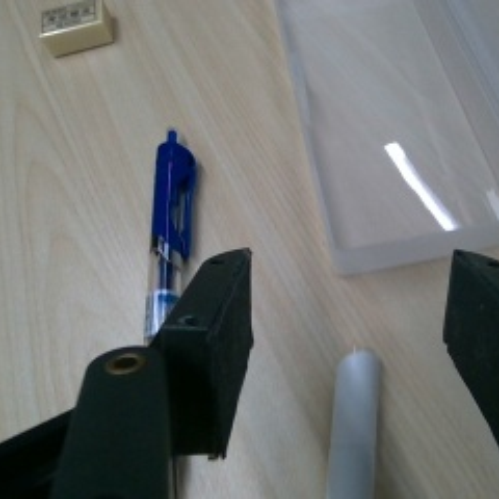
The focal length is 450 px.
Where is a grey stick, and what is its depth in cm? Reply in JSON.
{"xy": [354, 414], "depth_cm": 12.9}
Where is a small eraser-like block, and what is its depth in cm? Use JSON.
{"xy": [77, 25], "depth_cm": 22.0}
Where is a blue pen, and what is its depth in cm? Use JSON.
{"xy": [173, 208], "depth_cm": 16.8}
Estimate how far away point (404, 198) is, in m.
0.173
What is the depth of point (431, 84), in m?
0.198
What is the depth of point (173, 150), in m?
0.179
